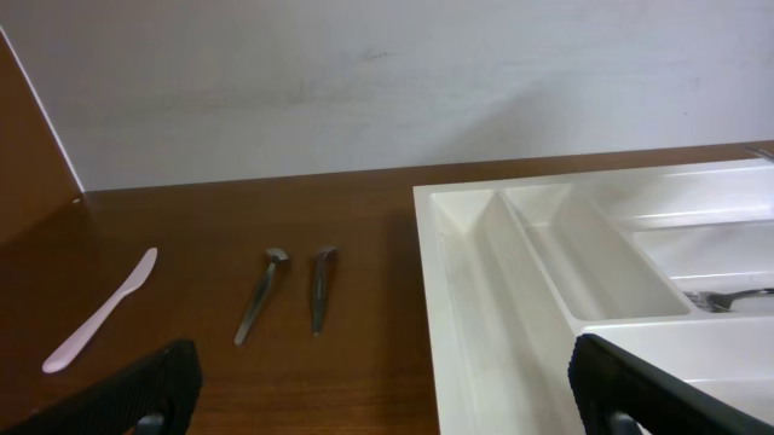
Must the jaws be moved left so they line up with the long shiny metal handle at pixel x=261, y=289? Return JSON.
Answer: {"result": true}
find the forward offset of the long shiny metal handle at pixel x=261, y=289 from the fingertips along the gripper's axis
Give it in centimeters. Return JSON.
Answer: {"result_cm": 24.2}
